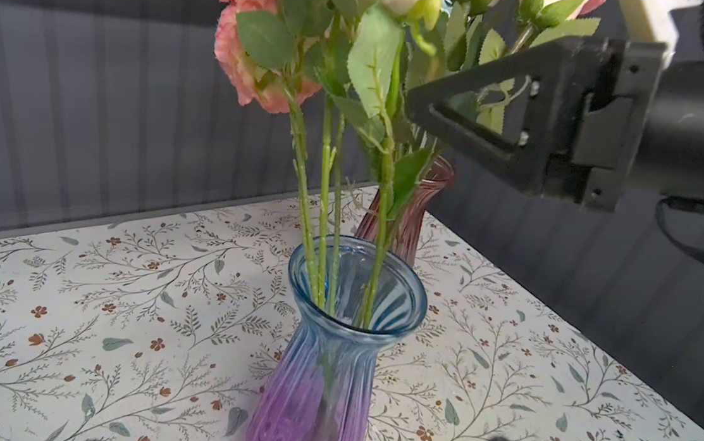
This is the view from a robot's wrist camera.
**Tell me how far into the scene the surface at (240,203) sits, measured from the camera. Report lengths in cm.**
Approx. 75.0 cm.

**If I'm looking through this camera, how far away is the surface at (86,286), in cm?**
Approx. 49.6 cm.

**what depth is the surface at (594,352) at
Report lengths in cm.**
Approx. 69.6 cm.

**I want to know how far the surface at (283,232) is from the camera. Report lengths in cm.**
Approx. 71.5 cm.

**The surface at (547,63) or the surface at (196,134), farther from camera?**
The surface at (196,134).

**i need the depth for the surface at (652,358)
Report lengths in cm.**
Approx. 72.5 cm.

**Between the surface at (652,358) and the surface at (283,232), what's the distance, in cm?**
Approx. 60.0 cm.

